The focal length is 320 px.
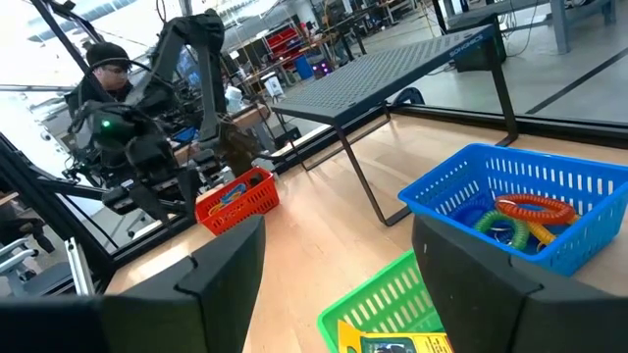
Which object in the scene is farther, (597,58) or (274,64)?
(274,64)

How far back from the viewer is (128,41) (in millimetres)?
4217

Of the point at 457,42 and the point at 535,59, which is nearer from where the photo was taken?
the point at 457,42

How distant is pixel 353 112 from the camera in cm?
34.2

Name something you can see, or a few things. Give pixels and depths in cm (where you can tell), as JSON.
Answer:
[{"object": "yellow-green box", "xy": [386, 344]}, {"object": "person", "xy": [105, 68]}, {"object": "blue basket", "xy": [577, 253], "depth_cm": 22.6}, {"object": "green basket", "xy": [393, 293], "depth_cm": 25.3}]

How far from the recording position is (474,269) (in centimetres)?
7.3

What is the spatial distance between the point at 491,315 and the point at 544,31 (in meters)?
4.319

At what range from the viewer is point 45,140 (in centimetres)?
362.6

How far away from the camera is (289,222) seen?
518 millimetres

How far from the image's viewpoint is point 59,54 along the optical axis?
151.34 inches

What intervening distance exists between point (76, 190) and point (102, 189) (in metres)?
0.046

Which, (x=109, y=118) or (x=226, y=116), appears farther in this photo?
(x=226, y=116)

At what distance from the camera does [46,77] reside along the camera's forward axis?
12.228 ft

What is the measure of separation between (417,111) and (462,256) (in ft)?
2.050

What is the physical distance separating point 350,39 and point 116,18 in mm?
3133

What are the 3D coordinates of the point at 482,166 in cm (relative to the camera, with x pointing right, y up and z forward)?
(18.7, 0.9, 35.1)

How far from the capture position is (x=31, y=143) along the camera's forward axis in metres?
3.516

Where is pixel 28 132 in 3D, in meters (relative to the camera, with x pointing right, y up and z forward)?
(-3.149, 0.463, 3.511)
